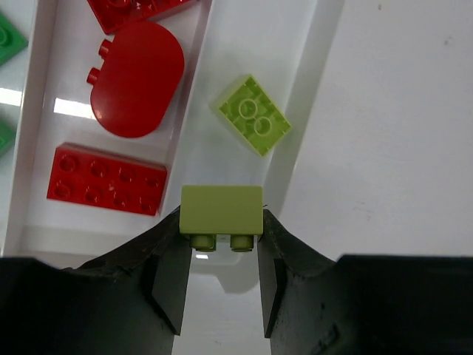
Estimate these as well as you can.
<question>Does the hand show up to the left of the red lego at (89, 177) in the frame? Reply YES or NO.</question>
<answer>NO.</answer>
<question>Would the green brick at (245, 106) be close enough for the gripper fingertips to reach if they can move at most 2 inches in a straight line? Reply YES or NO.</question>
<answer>NO.</answer>
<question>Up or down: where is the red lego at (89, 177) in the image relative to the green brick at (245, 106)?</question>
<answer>Down.</answer>
